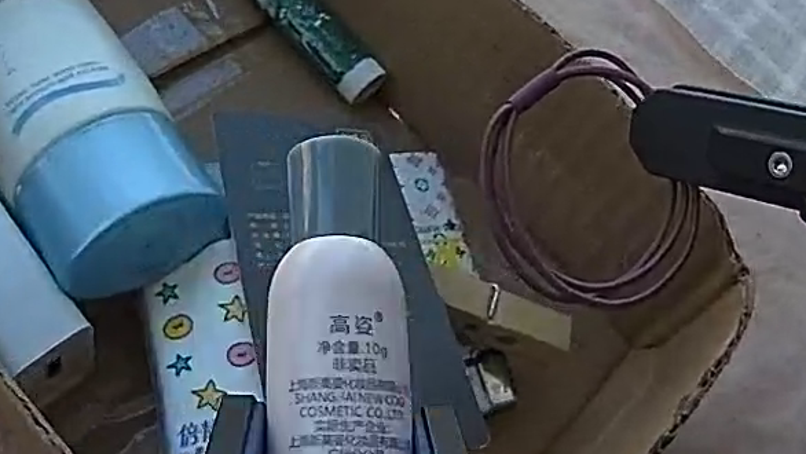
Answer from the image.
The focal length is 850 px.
Q: If the image is read out row by row starting from the top, is the clothes peg reached before the grey cap near (336, 187)?
A: no
Q: If the AQUA tube were nudged away from the picture's centre line, which way would it travel, left or right?
A: left
Q: For a loop over y counting up from 0 in top-left-origin pixel coordinates, which is reached first, the clothes peg or the AQUA tube?
A: the AQUA tube
Q: Which wording, farther from or closer to, turns 'the AQUA tube is ___ the lens than the grey cap near (336, 187)' into a correct statement?
A: farther from
Q: To widen the gap between the clothes peg and the AQUA tube by nudging only the AQUA tube, which side of the AQUA tube do you touch, right or left, in the camera's view?
A: right
Q: With focus locked on the grey cap near (336, 187), does the AQUA tube sit behind the focus or in front of the focus?
A: behind the focus
